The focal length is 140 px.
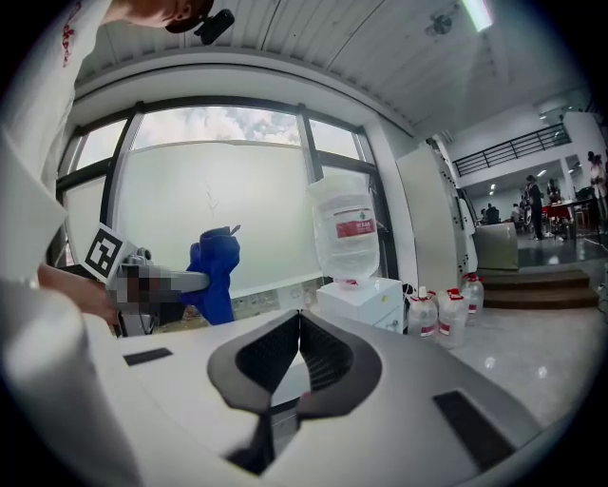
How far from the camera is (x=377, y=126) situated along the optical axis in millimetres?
1408

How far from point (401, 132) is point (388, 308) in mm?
2591

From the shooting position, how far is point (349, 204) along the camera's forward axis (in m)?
0.52

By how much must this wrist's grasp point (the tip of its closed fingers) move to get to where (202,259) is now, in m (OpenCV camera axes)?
(-0.147, -0.026, 0.087)

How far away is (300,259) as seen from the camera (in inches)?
45.26

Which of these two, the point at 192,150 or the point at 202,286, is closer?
the point at 202,286

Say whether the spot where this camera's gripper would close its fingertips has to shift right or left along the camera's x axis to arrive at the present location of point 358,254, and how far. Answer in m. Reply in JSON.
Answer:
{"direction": "right", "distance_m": 0.214}

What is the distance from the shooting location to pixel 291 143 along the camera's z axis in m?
1.22

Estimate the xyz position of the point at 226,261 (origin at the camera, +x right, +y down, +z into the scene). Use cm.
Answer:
(-12.0, 3.0, 20.9)

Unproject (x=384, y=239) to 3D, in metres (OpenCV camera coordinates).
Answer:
(0.950, -0.029, 1.549)

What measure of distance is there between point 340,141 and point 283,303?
1.98 metres

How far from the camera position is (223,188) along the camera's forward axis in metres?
0.94

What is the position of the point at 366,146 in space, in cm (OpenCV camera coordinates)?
(82.8, -125.5, 159.0)

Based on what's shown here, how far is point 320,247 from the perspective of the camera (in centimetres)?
60.6

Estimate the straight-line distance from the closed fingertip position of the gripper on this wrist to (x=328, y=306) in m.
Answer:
0.54

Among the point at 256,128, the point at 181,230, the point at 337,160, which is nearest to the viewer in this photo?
the point at 181,230

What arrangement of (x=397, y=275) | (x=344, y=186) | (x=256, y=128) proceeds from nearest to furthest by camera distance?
(x=344, y=186)
(x=256, y=128)
(x=397, y=275)

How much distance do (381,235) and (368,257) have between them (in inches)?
46.30

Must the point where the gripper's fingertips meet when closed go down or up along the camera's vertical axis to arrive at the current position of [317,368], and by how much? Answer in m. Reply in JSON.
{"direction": "down", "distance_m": 0.033}

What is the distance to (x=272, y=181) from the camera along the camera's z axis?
109.8 cm

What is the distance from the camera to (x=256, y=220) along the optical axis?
3.345 feet

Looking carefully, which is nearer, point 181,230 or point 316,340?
point 316,340

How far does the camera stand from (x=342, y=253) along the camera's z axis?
0.53 m

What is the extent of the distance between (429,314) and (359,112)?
2.28 m

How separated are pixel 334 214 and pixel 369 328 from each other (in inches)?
19.33

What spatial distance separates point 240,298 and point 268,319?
3.938 ft

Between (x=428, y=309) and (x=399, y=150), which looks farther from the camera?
(x=399, y=150)
